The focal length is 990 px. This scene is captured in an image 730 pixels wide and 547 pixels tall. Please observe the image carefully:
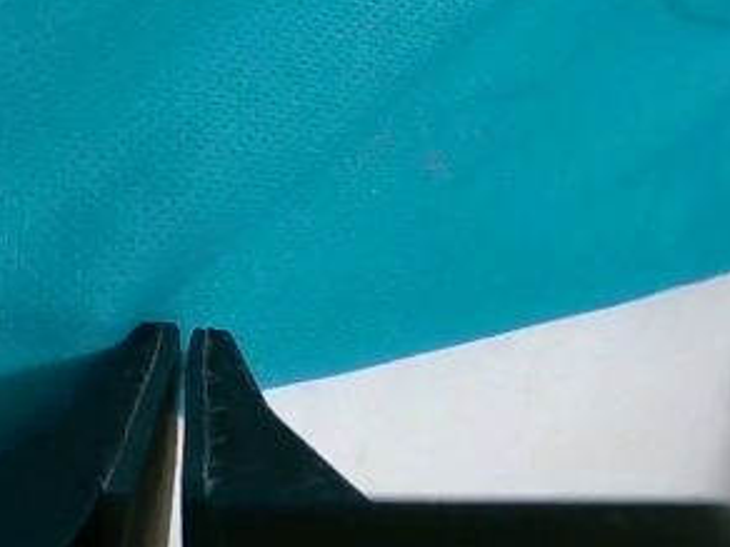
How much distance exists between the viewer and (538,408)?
11.25 inches

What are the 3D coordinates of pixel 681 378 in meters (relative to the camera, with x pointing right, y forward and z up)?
(0.116, 0.386, -0.039)

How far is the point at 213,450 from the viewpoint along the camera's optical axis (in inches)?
3.68

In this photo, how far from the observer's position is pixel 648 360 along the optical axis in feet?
1.150

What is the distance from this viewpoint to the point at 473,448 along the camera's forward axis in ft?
0.854

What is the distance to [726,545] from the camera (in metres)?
0.037

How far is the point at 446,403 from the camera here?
241mm

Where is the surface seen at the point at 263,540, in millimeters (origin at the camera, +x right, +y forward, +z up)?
(-4, 34, -9)

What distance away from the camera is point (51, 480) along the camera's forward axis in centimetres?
8.4

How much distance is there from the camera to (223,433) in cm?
9.8

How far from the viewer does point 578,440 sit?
1.051 feet
